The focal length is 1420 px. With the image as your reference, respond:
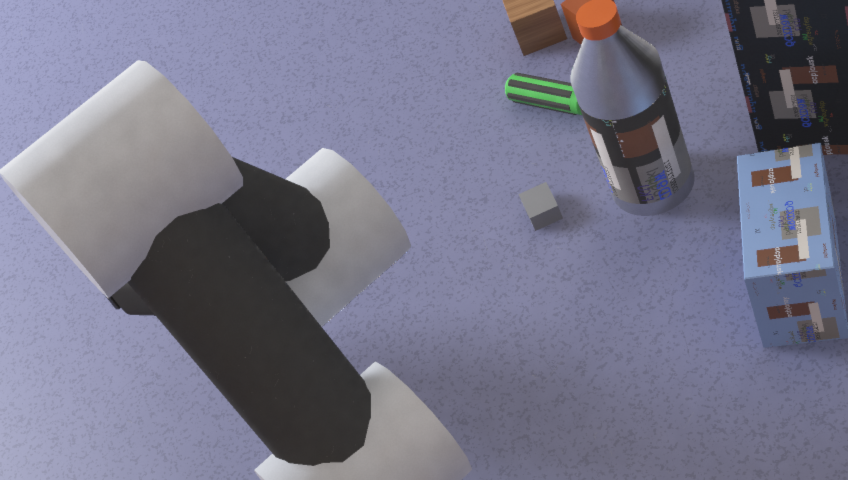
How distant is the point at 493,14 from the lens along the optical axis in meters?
1.355

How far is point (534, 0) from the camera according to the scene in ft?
4.199

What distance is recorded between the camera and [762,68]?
1.055m

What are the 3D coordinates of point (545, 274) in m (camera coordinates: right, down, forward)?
(0.097, 0.027, 1.129)

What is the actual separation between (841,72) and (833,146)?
82 mm

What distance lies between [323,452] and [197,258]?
0.137 metres

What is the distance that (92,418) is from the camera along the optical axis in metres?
1.196

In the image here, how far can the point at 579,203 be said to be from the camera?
1.165 m

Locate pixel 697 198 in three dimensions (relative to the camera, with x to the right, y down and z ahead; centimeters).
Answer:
(21.7, -3.3, 112.6)

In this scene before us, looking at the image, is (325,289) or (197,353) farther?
(325,289)

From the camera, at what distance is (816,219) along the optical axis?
97.0 centimetres

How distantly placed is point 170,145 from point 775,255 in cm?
43.4

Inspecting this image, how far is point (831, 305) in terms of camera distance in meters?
0.972

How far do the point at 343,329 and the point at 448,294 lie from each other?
9.2 centimetres

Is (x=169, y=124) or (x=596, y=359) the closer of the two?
(x=169, y=124)

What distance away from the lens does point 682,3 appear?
127.6 centimetres

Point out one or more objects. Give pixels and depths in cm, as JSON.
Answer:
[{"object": "bottle", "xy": [630, 114], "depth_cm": 104.7}, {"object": "box", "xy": [791, 246], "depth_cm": 96.2}]

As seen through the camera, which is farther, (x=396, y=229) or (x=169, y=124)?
(x=396, y=229)
